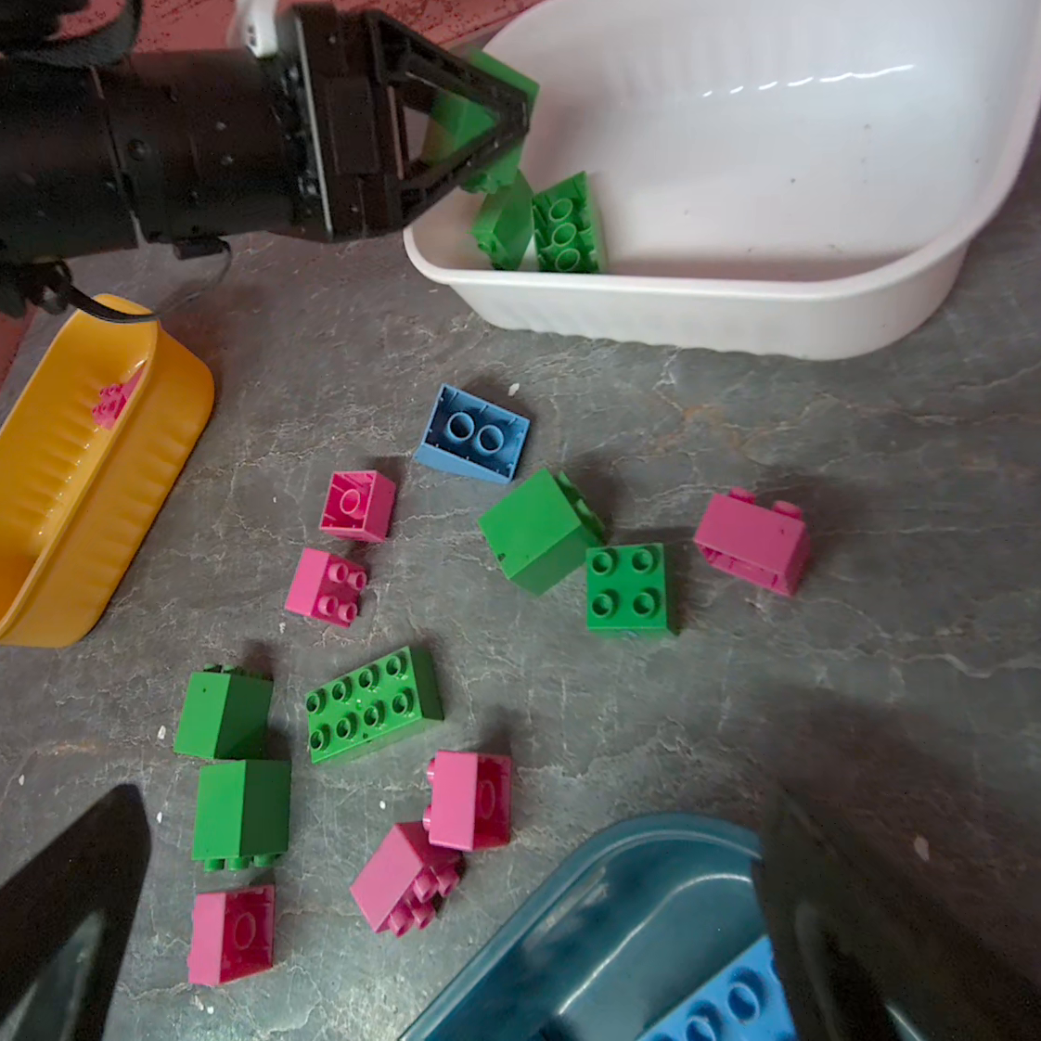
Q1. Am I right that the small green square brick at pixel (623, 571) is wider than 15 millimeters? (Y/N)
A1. Y

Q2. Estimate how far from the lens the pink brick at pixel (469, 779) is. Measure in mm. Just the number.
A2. 241

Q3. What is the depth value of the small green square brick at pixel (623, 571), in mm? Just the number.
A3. 249

